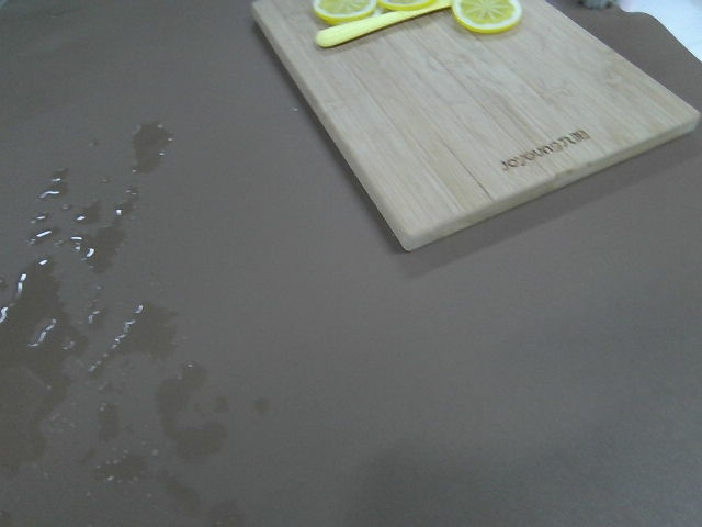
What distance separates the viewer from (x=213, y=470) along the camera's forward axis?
0.869 feet

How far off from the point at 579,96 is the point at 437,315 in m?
0.21

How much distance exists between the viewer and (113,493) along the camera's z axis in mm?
262

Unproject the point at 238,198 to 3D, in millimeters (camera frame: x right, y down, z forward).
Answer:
(-84, -47, 374)

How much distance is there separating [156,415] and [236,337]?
61mm

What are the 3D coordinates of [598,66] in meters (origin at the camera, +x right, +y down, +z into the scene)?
(0.195, -0.155, 0.402)

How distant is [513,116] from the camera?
37.5 cm

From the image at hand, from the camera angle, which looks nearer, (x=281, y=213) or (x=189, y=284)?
(x=189, y=284)

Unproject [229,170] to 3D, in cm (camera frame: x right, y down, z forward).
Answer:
(-9.4, -7.0, 39.1)

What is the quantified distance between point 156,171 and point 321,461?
0.26 m

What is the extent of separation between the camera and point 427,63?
420mm

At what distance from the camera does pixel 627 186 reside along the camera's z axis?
0.35 meters

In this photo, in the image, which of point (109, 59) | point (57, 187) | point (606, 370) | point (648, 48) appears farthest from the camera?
point (109, 59)

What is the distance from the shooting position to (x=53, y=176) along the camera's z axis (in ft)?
1.32

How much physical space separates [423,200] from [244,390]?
16.4 cm

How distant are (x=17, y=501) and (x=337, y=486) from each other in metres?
0.17

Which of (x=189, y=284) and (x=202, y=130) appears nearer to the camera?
(x=189, y=284)

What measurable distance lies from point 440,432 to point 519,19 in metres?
0.36

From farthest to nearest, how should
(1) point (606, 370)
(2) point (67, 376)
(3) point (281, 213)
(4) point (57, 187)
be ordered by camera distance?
1. (4) point (57, 187)
2. (3) point (281, 213)
3. (2) point (67, 376)
4. (1) point (606, 370)

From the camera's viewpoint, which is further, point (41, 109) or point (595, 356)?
point (41, 109)

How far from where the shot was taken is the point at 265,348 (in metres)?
0.30

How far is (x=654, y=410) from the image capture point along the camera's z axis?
26.6 centimetres

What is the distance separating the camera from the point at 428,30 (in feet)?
1.46
